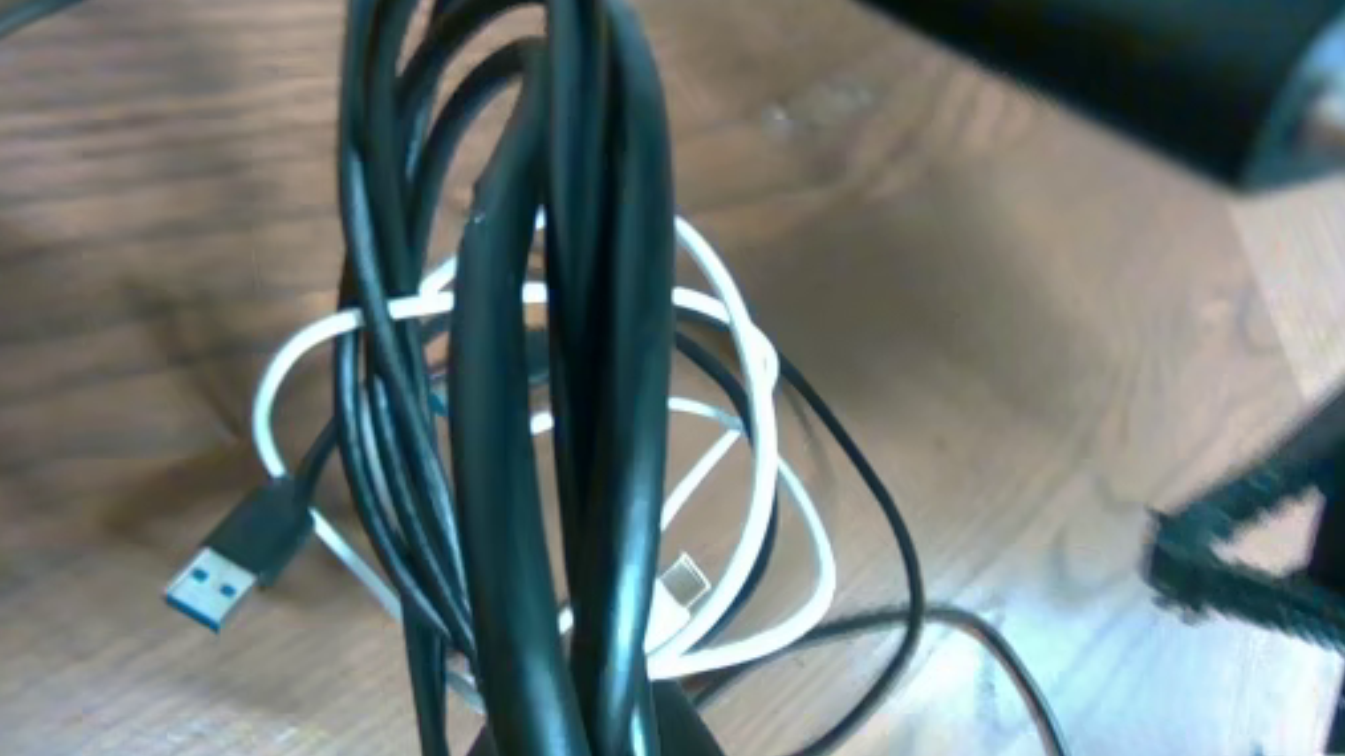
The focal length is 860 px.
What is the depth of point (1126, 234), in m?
0.559
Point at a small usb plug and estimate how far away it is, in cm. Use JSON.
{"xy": [253, 545], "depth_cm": 16.1}
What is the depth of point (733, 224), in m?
0.316
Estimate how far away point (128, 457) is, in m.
0.179
